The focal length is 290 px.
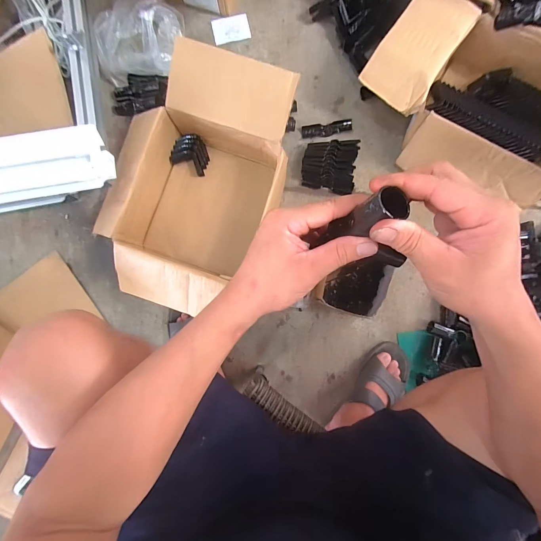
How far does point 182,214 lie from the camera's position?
0.725m

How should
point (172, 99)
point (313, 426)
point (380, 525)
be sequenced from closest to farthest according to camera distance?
point (380, 525)
point (313, 426)
point (172, 99)

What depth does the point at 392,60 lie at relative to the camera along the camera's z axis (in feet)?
2.121

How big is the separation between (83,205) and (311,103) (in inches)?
25.83

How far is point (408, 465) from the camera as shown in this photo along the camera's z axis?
1.251 ft

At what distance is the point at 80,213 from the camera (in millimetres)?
756

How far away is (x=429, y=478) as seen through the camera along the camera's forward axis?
14.24 inches

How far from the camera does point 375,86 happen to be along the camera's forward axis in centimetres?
65.8

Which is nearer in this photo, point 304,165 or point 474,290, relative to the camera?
point 474,290

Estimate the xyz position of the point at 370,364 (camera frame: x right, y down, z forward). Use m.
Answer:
(0.235, 0.222, 0.681)

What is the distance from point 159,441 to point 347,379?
54.5 cm

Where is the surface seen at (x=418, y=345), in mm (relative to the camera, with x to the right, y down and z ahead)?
(360, 183, 704)

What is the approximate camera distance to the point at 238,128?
0.639 m

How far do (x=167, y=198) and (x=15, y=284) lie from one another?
1.405 feet

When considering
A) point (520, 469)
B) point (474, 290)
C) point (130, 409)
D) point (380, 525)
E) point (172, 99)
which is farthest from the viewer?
point (172, 99)

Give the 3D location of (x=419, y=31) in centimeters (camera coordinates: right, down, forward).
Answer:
(33.0, -53.1, 64.1)

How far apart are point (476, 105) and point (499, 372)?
741 mm

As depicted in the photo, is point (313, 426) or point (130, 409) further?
point (313, 426)

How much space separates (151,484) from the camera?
0.272m

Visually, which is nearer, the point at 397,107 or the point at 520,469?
the point at 520,469

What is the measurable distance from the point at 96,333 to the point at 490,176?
2.610 ft

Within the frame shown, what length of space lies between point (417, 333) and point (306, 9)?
914 mm

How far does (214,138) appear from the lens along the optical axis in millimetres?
705
